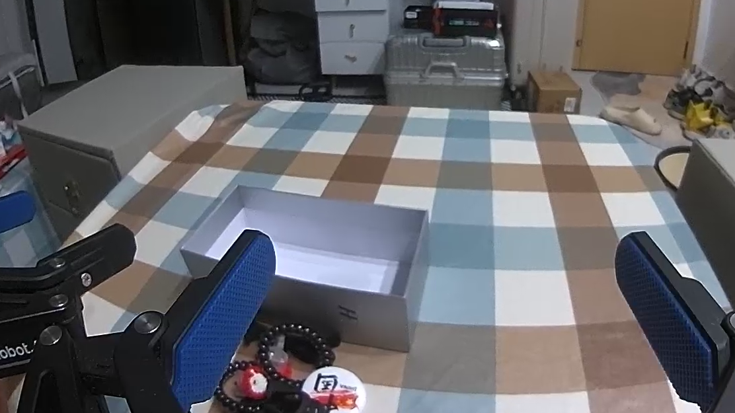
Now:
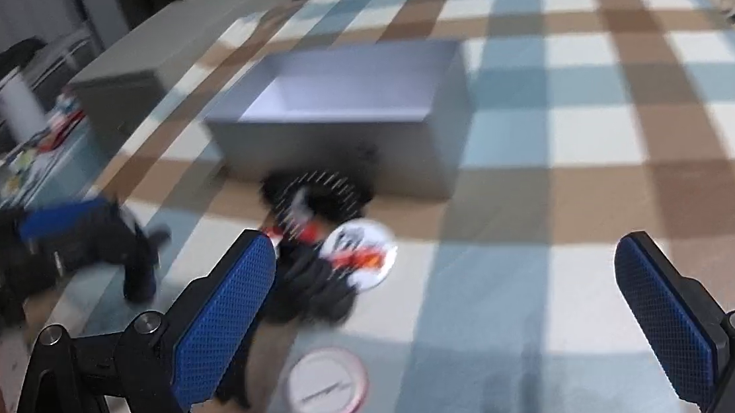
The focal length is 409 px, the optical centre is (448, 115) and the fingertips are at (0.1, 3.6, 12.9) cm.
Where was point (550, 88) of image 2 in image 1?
[497, 248]
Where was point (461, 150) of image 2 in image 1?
[418, 307]
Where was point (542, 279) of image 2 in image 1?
out of view
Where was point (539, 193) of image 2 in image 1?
[487, 350]
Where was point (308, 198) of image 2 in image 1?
[285, 344]
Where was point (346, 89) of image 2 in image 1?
[313, 233]
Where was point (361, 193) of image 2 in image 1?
[330, 340]
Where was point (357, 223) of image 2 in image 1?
[332, 369]
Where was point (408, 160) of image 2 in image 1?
[383, 323]
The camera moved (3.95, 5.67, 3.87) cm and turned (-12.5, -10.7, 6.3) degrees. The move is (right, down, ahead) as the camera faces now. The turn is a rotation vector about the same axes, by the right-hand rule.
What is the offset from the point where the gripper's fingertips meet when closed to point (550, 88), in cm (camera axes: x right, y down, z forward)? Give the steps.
Match in image 1: (497, 248)
Lens distortion: too large to triangulate
Depth ≈ 32.8 cm
Right of the camera ≈ 8.4 cm
Down from the camera ≈ -2.3 cm
From the fingertips = (right, down, depth) - fingertips = (8.4, -2.3, 32.8) - (0.1, 3.6, 12.9) = (8.3, -5.9, 19.9) cm
If I closed now, would that point be between the fingertips? no
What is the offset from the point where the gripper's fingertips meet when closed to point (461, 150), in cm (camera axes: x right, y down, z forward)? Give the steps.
Match in image 1: (418, 307)
Lens distortion: too large to triangulate
Depth ≈ 27.4 cm
Right of the camera = (x - centre x) · depth / focal length = (461 - 448) · 27.4 / 409 = 0.9 cm
Down from the camera = (y - centre y) · depth / focal length = (150 - 115) · 27.4 / 409 = 2.3 cm
From the fingertips = (right, down, depth) - fingertips = (0.9, 2.3, 27.4) - (0.1, 3.6, 12.9) = (0.8, -1.3, 14.5) cm
If I closed now, would that point be between the fingertips? no
